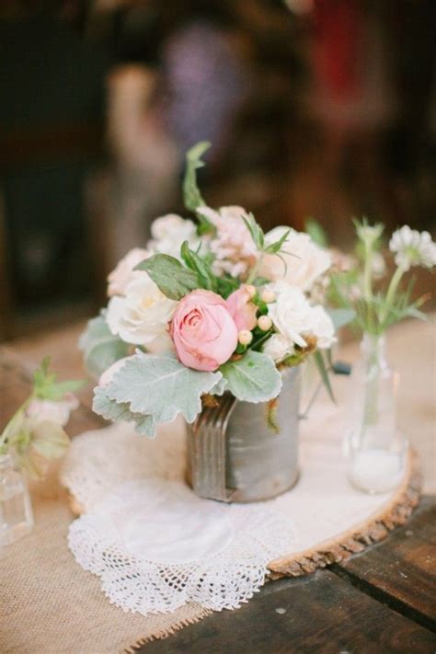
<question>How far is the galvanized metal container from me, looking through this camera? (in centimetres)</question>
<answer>96.1cm</answer>
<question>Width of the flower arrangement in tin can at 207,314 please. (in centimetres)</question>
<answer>22.4cm</answer>
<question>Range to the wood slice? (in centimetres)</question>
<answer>96.0cm</answer>
